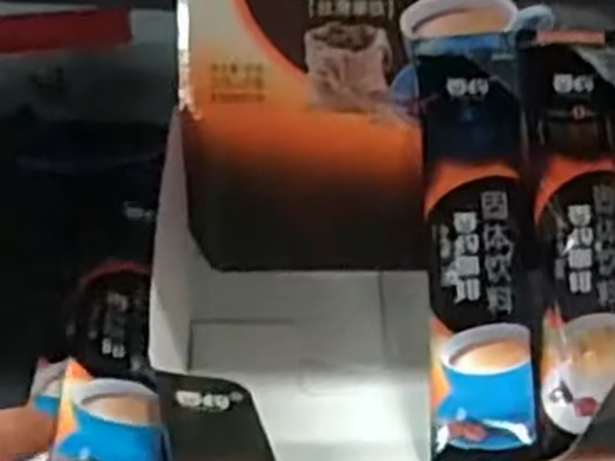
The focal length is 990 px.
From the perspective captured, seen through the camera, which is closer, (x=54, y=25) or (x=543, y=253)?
(x=543, y=253)

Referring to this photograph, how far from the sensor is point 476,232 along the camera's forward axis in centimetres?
39.4

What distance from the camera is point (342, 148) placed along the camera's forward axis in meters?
0.419

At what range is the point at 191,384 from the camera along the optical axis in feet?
1.115

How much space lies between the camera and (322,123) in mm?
418

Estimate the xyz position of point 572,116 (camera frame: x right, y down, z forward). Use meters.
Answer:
(0.109, -0.047, 0.400)

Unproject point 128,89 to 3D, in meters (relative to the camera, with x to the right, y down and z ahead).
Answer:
(-0.096, -0.076, 0.549)

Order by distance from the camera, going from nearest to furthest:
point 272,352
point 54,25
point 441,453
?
point 441,453 < point 272,352 < point 54,25

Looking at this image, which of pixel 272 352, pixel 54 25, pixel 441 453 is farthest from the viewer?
pixel 54 25

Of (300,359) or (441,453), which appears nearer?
(441,453)

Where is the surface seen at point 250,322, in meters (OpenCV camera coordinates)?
(-0.024, 0.039, 0.429)

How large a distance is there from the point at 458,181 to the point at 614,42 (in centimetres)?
8.9

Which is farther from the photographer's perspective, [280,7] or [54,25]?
[54,25]

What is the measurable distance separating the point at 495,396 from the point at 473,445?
2.1cm

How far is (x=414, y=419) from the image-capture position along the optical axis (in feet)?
1.330

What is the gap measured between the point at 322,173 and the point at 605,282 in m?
0.127

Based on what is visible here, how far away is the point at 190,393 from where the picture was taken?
0.336 meters

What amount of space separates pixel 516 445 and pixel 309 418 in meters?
0.084

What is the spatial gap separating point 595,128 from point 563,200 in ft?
0.114

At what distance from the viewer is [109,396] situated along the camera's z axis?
378 millimetres

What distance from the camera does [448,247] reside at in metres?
0.393

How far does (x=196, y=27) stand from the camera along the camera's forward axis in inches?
16.17

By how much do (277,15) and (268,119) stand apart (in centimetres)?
4.3
